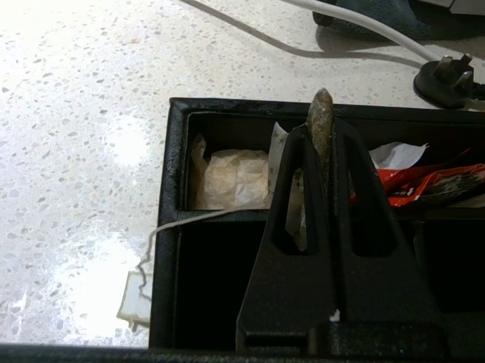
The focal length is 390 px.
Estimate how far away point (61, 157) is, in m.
0.208
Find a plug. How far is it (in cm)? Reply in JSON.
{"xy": [443, 82], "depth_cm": 25.8}
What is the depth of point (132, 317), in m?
0.171
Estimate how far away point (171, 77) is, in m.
0.248
